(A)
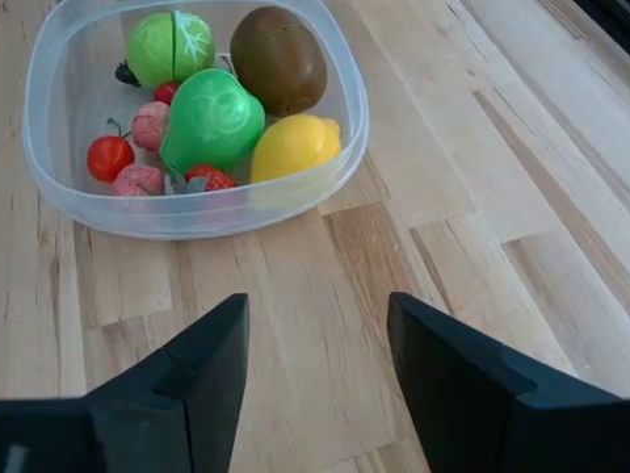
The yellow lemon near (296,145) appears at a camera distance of 207 mm.
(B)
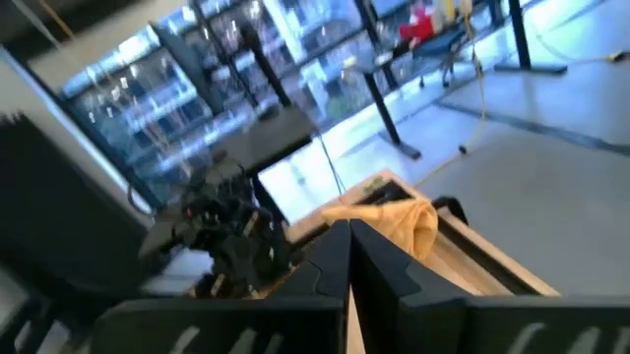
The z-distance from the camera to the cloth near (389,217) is 588 mm.
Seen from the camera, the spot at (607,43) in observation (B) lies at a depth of 2693 mm.
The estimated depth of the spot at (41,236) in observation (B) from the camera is 2666 mm.
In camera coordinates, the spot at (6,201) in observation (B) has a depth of 2552 mm.
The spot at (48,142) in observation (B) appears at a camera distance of 2951 mm.
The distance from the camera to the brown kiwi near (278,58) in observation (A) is 227 mm.
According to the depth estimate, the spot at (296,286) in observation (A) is 217 mm from the camera.
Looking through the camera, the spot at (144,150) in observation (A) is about 244 mm away.
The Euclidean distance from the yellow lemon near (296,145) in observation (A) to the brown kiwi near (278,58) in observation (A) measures 55 mm.
